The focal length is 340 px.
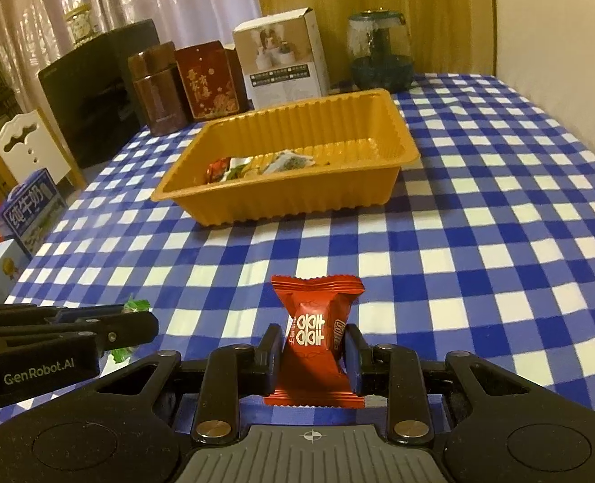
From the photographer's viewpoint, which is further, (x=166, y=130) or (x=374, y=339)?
(x=166, y=130)

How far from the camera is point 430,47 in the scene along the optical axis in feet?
2.02

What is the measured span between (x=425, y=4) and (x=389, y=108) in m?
0.41

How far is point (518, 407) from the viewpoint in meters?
0.05

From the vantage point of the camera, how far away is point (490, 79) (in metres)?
0.61

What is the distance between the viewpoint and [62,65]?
2.347 ft

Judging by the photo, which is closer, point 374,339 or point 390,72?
point 374,339

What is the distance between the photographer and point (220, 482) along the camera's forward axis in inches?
1.67

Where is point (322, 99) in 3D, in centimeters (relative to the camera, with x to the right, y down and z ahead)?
(3.3, -20.3, 45.0)

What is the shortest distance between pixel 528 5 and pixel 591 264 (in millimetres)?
515

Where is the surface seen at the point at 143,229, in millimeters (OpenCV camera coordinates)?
(-204, -17, 413)

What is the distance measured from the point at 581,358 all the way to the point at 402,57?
0.57 m

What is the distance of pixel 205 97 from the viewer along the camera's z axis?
2.088 ft

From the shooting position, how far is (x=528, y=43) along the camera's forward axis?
0.45 meters

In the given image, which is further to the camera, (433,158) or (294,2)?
(294,2)

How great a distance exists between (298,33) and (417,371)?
0.58m

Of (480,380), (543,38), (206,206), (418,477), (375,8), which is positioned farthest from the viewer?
(375,8)

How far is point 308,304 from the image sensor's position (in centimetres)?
13.7

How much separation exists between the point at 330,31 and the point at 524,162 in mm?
487

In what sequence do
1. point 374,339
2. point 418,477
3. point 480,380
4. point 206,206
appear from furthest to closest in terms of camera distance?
1. point 206,206
2. point 374,339
3. point 480,380
4. point 418,477

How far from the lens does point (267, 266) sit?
0.32 meters

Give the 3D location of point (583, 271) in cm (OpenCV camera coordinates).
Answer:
(25.4, 2.5, 21.9)

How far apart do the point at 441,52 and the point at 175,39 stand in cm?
130.1
